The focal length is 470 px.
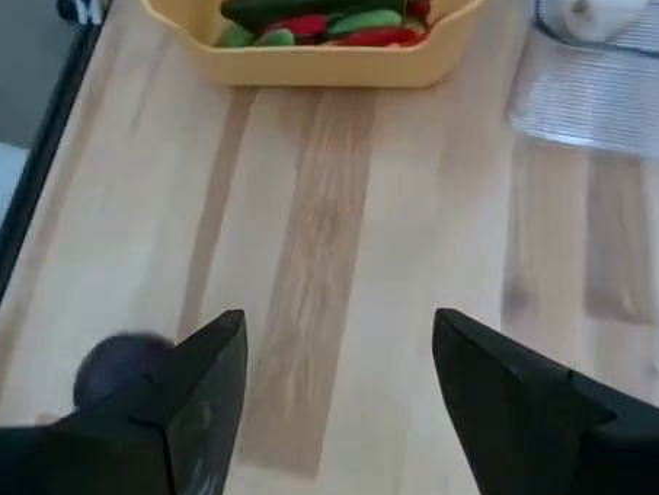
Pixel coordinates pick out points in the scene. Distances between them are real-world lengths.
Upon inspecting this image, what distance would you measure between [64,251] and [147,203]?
0.217 feet

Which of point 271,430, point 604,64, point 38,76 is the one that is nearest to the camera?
point 271,430

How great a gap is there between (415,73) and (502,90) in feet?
0.207

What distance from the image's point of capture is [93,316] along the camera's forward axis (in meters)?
0.296

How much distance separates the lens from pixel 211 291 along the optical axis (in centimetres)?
29.5

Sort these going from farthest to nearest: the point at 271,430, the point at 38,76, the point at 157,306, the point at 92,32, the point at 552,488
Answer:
the point at 38,76 > the point at 92,32 > the point at 157,306 > the point at 271,430 > the point at 552,488

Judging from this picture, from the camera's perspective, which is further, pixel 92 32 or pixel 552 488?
pixel 92 32

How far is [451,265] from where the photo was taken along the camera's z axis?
0.287m

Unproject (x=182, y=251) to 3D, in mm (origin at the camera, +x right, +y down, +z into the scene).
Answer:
(-97, 2, 305)

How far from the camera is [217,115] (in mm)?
335

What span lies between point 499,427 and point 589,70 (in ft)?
1.026

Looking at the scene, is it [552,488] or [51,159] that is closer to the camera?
[552,488]

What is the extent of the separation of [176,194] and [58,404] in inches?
6.02

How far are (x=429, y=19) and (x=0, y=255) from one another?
0.345 meters

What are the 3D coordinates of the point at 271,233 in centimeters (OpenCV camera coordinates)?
(-3.8, -0.9, 30.3)

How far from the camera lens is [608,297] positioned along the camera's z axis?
27.3 centimetres

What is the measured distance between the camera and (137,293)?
0.980ft

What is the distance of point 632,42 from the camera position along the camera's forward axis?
32.2 centimetres

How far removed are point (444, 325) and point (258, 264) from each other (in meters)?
0.207

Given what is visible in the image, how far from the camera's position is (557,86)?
31.7cm

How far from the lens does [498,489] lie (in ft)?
0.266

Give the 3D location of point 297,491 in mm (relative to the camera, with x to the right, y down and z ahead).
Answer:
(-18, 133, 255)
